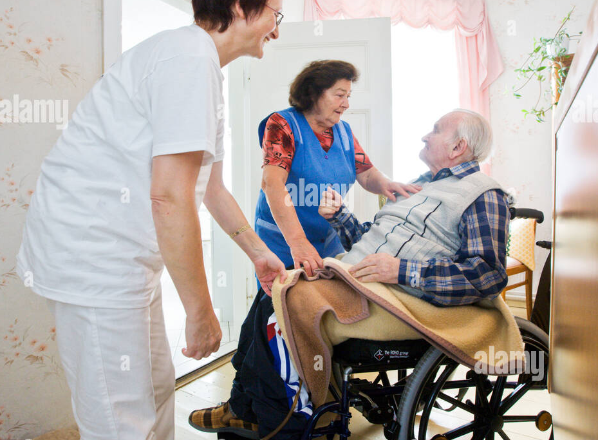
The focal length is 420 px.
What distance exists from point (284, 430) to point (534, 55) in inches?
159

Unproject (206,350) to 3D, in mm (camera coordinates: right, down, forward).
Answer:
(-197, 281, 913)

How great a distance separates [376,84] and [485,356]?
6.24 ft

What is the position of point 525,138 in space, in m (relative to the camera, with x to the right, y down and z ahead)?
(2.14, -0.77, 3.90)

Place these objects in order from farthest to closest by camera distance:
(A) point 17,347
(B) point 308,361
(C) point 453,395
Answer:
(C) point 453,395
(A) point 17,347
(B) point 308,361

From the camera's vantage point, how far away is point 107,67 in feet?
6.19

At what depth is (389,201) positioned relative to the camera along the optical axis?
1576 mm

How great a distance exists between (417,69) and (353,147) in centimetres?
268

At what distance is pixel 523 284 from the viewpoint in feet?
10.2

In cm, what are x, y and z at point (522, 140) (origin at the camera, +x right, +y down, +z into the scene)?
(212, -75, 392)

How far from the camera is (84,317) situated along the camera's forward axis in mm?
825

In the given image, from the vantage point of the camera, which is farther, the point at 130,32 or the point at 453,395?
the point at 130,32

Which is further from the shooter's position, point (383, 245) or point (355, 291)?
point (383, 245)

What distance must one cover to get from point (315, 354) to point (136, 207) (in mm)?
562

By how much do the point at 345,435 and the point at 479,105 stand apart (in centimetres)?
373

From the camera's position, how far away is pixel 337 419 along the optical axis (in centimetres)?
117

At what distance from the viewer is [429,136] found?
4.72 ft

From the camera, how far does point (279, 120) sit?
5.29ft

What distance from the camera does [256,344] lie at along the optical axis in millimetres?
1273

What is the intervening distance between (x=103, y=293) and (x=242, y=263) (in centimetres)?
205

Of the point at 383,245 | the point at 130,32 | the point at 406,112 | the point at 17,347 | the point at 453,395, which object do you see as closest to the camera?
the point at 383,245

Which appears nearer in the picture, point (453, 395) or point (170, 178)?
point (170, 178)

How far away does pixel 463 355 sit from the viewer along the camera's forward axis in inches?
39.3
